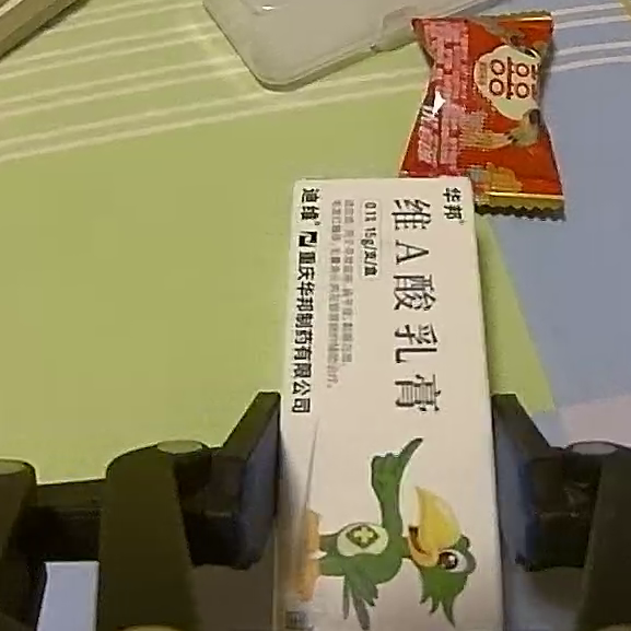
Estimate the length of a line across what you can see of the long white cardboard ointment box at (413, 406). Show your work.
Physical size ≈ 3.7 cm
Endpoints: (283, 406), (490, 406)
Size in pixels = 490 − 283 = 207 px
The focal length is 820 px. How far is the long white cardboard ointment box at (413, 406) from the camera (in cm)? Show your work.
Depth = focal length × physical size ÷ size in pixels = 820 × 3.7 ÷ 207 = 14.7 cm
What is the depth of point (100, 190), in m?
0.212
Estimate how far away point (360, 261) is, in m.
0.162
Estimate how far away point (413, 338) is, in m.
0.153
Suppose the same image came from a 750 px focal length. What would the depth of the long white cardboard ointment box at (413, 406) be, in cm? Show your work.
Depth = focal length × physical size ÷ size in pixels = 750 × 3.7 ÷ 207 = 13.4 cm
